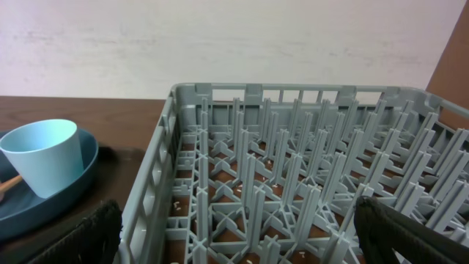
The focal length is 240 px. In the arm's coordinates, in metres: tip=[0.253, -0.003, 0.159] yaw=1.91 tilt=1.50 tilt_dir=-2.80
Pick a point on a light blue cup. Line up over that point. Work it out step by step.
Light blue cup: at (56, 160)
Going straight down, the gripper lands: below the picture
Error right in the picture ≈ -0.204 m
Error up in the picture ≈ 0.155 m
Picture right, in the arm's axes = (cos(yaw), sin(yaw)) = (cos(1.91), sin(1.91)) = (-0.333, 0.943)
Picture up, in the arm's axes = (-sin(yaw), cos(yaw)) = (-0.943, -0.333)
Move = error right * picture right + error up * picture up = -0.204 * (-0.333, 0.943) + 0.155 * (-0.943, -0.333) = (-0.078, -0.244) m
Target = tip + move = (0.253, -0.003) + (-0.078, -0.244) = (0.175, -0.247) m
Distance to move = sqrt((-0.078)^2 + (-0.244)^2) = 0.256 m
Lined up already (within 0.02 m)? 0.256 >= 0.02, so no
